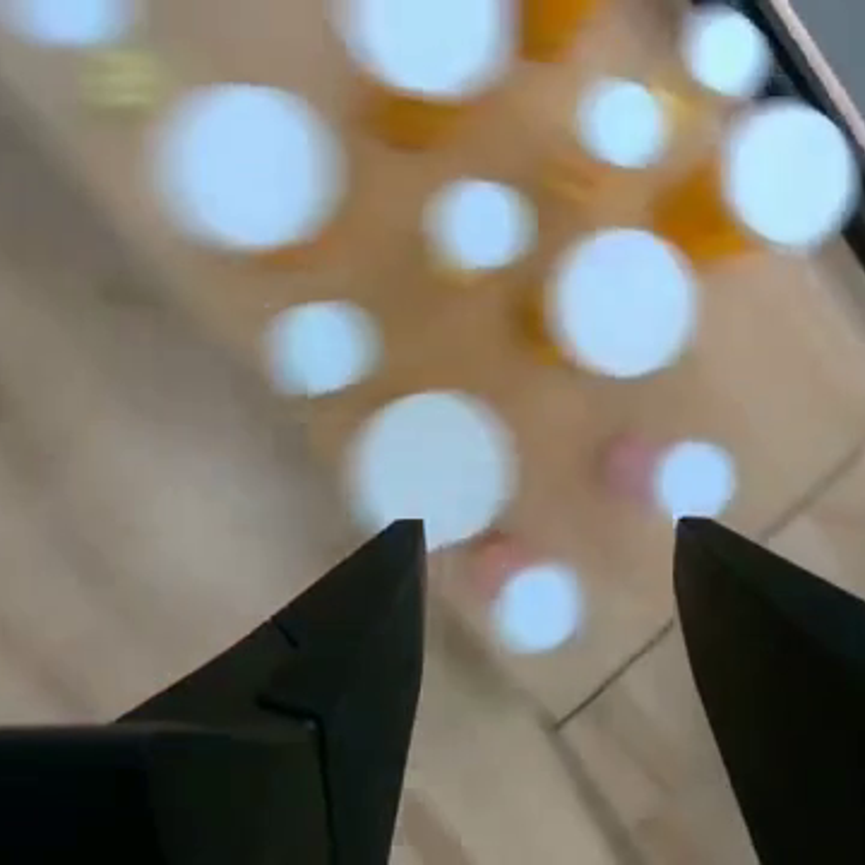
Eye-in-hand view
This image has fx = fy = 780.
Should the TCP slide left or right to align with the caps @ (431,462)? left
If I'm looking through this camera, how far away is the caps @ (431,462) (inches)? 8.5
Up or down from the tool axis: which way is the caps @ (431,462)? down
